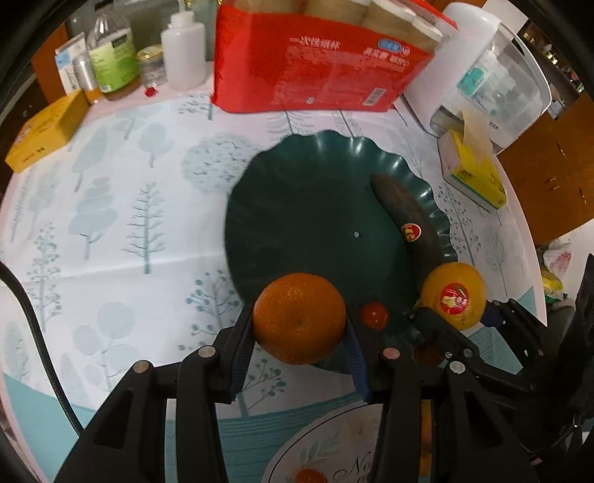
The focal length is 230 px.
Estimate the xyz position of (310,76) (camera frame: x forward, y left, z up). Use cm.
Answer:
(20.2, -1.6, 19.8)

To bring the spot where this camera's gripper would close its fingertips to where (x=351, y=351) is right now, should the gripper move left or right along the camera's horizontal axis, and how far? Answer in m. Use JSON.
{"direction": "right", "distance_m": 0.025}

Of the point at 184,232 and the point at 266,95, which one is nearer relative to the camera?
the point at 184,232

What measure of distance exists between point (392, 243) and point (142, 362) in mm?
226

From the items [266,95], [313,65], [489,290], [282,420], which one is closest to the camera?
[282,420]

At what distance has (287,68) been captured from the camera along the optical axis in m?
0.184

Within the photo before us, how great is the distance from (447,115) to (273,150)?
31.0 centimetres

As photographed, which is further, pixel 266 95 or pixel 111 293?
pixel 266 95

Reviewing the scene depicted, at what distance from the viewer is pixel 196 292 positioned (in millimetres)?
174

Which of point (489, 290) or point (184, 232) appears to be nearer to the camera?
point (184, 232)

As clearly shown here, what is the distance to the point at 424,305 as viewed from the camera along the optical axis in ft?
0.455

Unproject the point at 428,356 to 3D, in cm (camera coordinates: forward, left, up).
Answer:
(17.4, -12.6, -9.9)

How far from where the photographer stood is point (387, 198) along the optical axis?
0.713 feet

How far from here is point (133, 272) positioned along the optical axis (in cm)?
16.5

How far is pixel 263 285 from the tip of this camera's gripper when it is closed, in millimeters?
48

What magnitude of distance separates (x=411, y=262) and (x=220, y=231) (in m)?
0.188

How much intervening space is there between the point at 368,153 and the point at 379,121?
4.63 inches

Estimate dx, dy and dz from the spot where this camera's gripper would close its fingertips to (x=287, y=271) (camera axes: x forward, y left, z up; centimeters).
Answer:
(5.9, 0.6, 1.8)

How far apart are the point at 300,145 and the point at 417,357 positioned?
0.792 feet

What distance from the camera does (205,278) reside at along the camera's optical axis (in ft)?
0.588

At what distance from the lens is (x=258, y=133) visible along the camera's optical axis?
238 mm

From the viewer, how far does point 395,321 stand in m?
0.193

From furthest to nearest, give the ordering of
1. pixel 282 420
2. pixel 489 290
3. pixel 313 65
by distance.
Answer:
pixel 489 290 > pixel 313 65 > pixel 282 420

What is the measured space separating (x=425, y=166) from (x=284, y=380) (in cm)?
33.3

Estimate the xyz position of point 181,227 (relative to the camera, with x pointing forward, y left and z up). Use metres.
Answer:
(0.187, 0.103, 0.022)

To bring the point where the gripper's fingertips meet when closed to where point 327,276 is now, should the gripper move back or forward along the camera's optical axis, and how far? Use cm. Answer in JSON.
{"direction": "forward", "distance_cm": 6.5}

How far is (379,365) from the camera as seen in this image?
0.072m
